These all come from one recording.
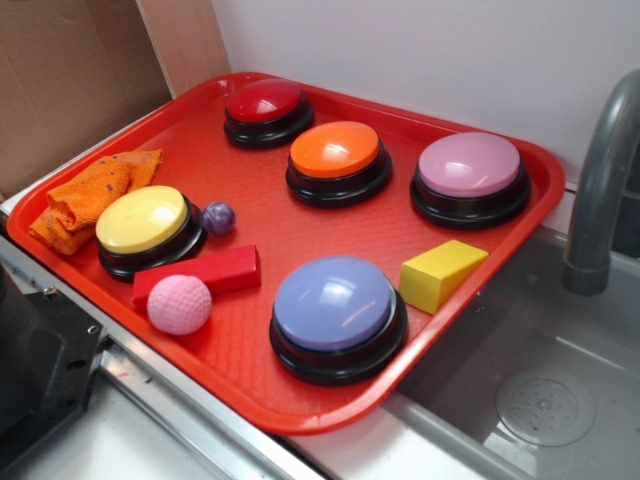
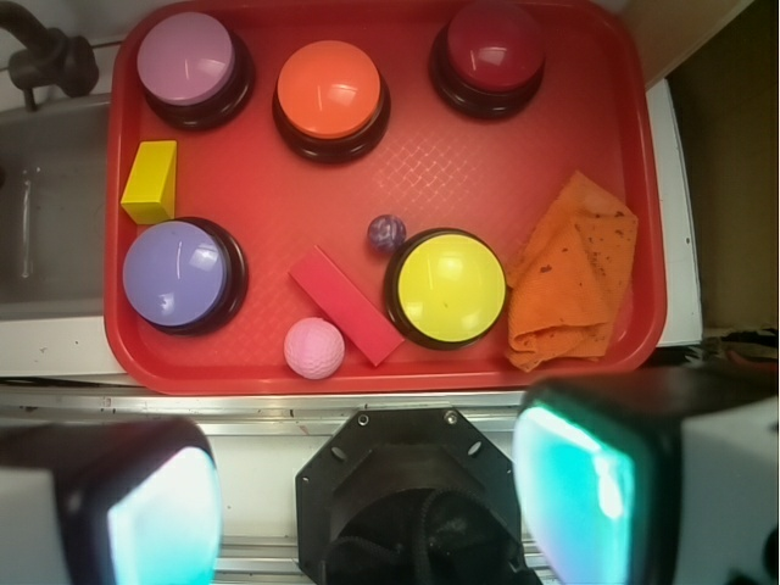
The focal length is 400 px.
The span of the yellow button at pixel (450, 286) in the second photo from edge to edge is 3.1 in.
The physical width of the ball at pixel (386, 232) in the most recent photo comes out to 1.1 in.
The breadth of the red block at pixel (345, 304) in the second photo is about 1.1 in.
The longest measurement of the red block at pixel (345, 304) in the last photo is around 3.6 in.
